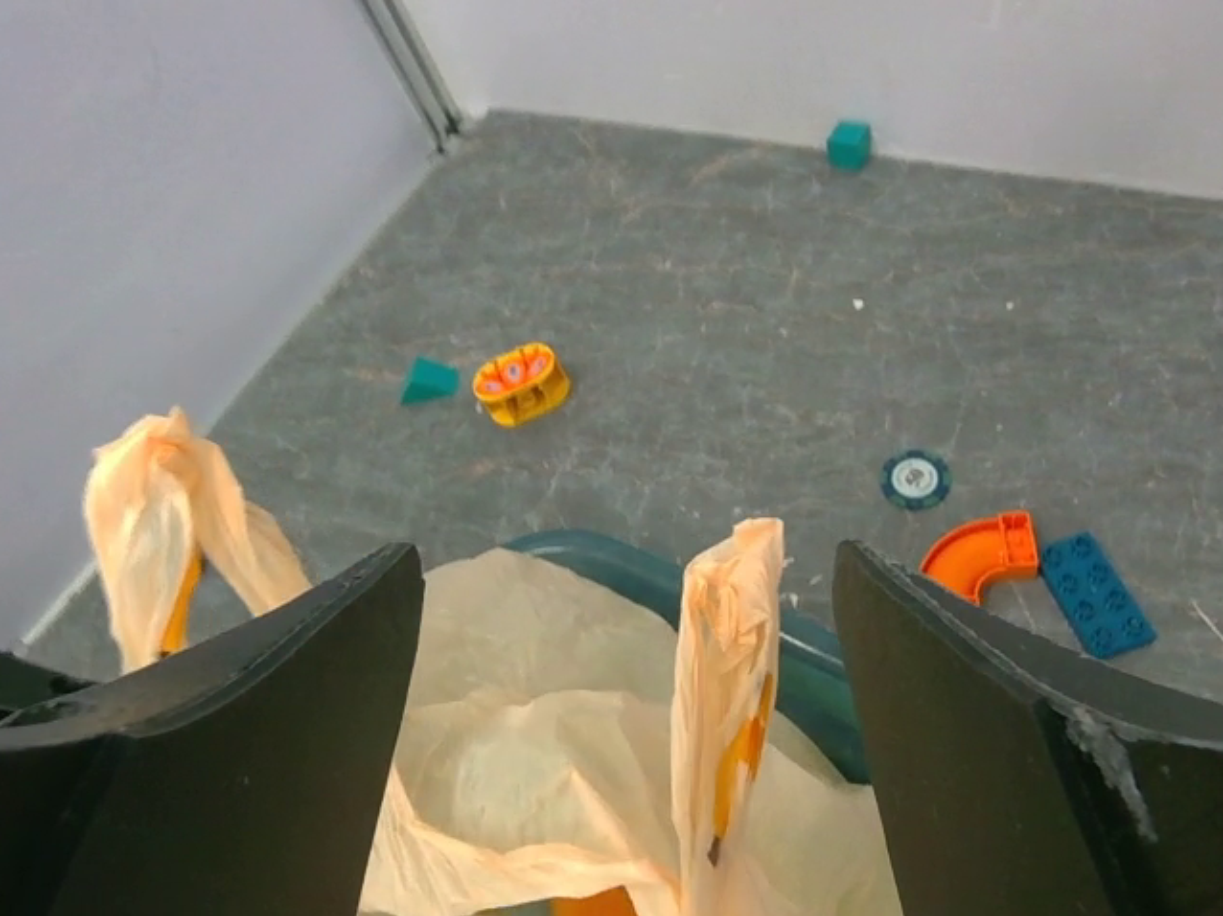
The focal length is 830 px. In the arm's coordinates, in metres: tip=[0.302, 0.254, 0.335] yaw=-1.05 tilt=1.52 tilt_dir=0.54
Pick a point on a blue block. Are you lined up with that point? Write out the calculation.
Blue block: at (1097, 604)
Where the gripper would land if it went straight down: (700, 677)
Gap right in the picture ~ 0.156 m
Gap up in the picture ~ 0.116 m
Picture right, in the arm's axes = (cos(yaw), sin(yaw)) = (cos(-1.05), sin(-1.05)) = (0.498, -0.867)
Picture up, in the arm's axes = (-sin(yaw), cos(yaw)) = (0.867, 0.498)
Move = gap right * picture right + gap up * picture up = 0.156 * (0.498, -0.867) + 0.116 * (0.867, 0.498) = (0.178, -0.077) m
Goal = tip + move = (0.302, 0.254) + (0.178, -0.077) = (0.480, 0.177) m
Length of the move = sqrt(0.178**2 + (-0.077)**2) = 0.194 m
Lined up (within 0.02 m)? 0.194 >= 0.02, so no
